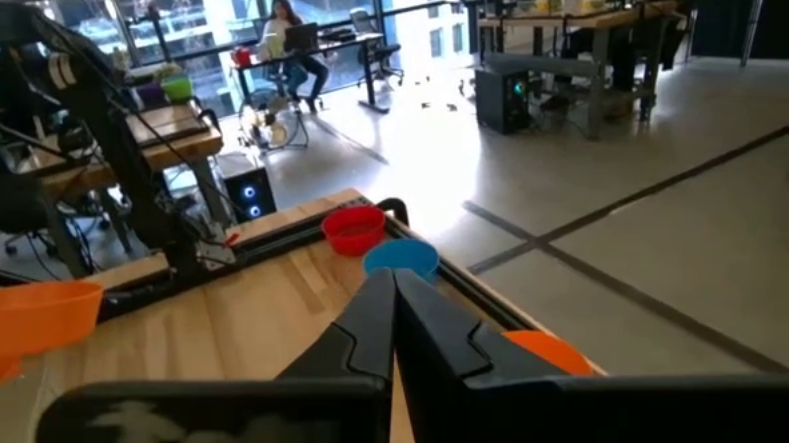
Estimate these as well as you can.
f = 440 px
1. How far forward, along the gripper's axis, is the bowl seen at (36, 312) from the tips of the jaws? Give it in m. Just the number.
0.234
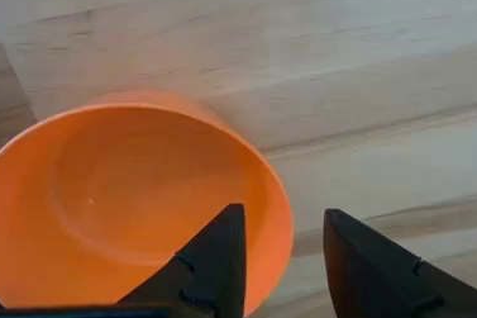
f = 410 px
2. How far forward, along the gripper's axis, is the orange bowl seen at (123, 219) from the tips of the jaws? Give it in m. Just the number.
0.080
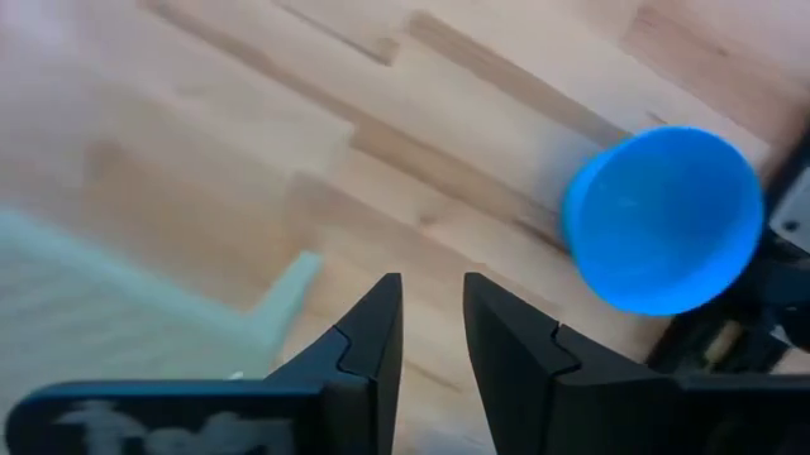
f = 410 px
3. How far forward, along the gripper's axis, is the blue bowl seen at (665, 218) from the tips of the jaws? Give it in m. Just the number.
0.180
